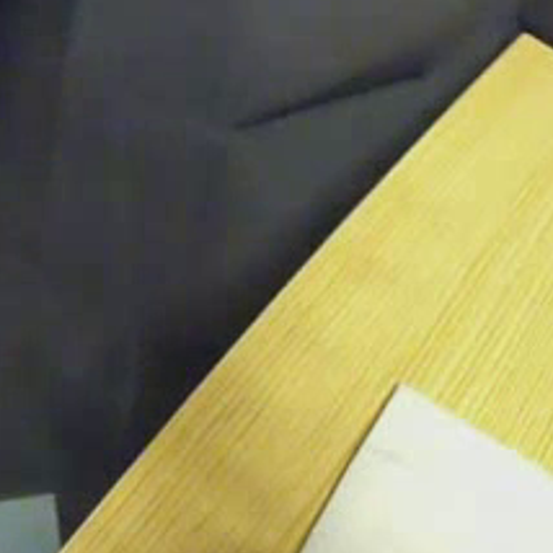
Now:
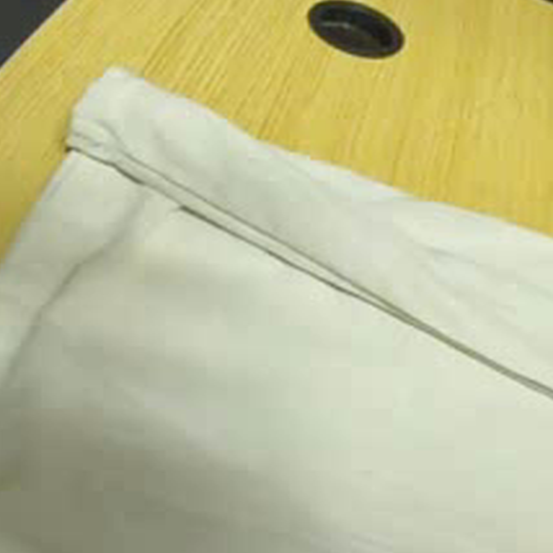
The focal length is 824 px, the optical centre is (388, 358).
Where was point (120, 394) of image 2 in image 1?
out of view
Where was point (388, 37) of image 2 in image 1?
out of view
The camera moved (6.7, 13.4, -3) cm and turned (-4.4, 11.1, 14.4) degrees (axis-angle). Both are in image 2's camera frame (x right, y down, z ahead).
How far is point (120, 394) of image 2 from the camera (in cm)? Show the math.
In image 1: out of view, so can't triangulate
Depth by eye ≈ 29.2 cm
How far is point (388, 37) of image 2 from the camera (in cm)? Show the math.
In image 1: out of view, so can't triangulate
Depth by eye ≈ 49.3 cm
